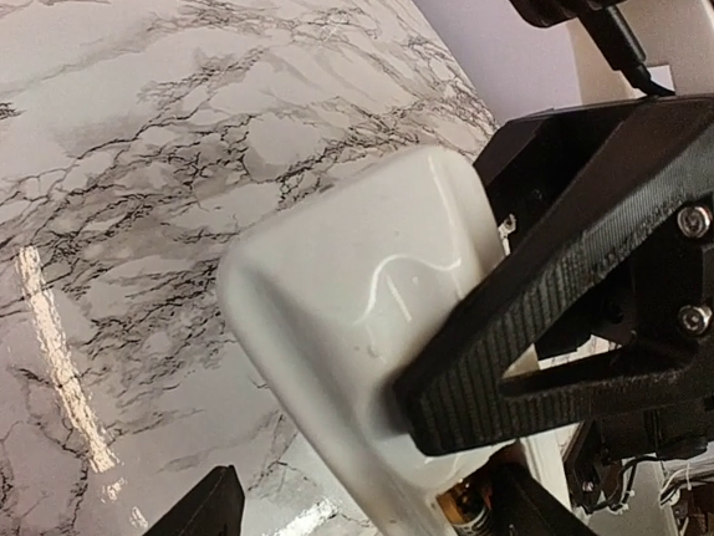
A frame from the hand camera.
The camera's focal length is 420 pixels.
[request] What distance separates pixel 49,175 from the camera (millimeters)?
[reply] ~165 mm
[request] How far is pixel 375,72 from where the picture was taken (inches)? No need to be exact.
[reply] ~15 in
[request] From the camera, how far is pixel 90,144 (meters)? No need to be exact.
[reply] ~0.18 m
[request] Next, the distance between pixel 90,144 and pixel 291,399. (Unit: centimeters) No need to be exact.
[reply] ~20 cm
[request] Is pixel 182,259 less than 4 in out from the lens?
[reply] nope
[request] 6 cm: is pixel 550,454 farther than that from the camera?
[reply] yep
